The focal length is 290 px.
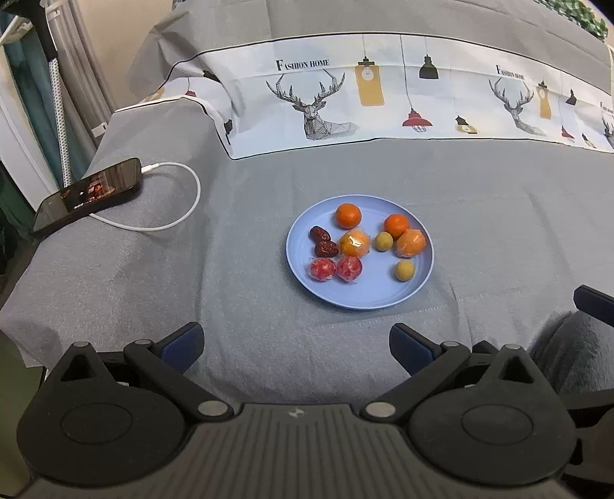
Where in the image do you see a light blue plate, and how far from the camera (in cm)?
(368, 298), 34.4 cm

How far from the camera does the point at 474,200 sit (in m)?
0.436

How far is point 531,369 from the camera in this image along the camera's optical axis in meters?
0.065

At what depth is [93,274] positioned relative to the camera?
0.220 m

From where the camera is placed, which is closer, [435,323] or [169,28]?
[435,323]

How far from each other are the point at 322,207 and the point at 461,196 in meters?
0.256

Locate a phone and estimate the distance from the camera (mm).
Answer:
(88, 194), 267 mm

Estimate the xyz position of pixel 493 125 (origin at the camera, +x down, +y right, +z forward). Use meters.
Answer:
(-0.355, 0.528, 0.583)

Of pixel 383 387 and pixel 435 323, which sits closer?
pixel 383 387

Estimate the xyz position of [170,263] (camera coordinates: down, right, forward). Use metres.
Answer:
(0.009, -0.147, 0.305)

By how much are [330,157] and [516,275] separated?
0.409m

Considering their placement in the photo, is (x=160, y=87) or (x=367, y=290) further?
(x=160, y=87)

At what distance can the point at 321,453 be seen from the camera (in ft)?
0.152

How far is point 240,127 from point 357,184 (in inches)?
12.63

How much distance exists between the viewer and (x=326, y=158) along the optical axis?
0.549 meters

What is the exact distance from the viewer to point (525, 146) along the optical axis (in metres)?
0.531

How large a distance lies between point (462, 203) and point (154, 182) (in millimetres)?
479

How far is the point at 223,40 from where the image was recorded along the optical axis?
51.2cm

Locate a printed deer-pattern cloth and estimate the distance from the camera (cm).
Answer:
(383, 103), 61.0 cm

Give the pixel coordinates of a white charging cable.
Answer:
[171,225]

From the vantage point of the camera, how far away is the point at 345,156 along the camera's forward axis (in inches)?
21.58
